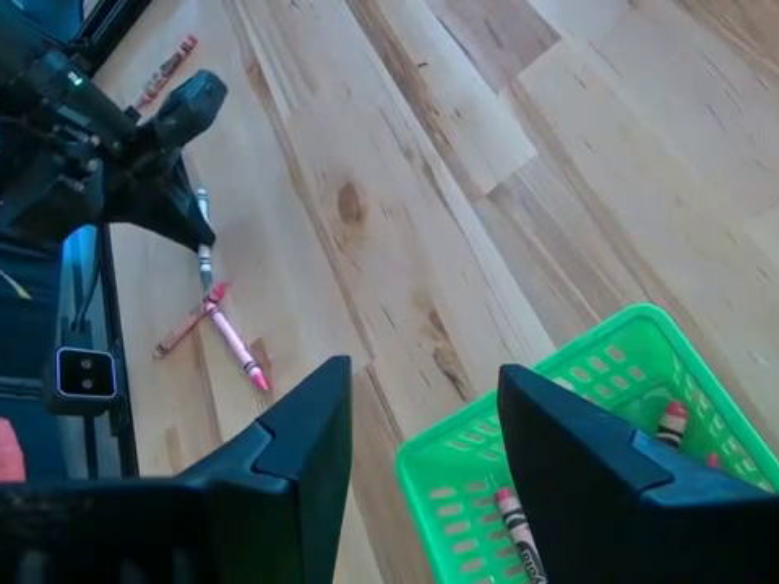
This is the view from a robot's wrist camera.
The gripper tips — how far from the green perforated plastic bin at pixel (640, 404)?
~13.9 cm.

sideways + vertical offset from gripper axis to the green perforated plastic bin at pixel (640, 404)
Right 9.0 cm, down 6.1 cm.

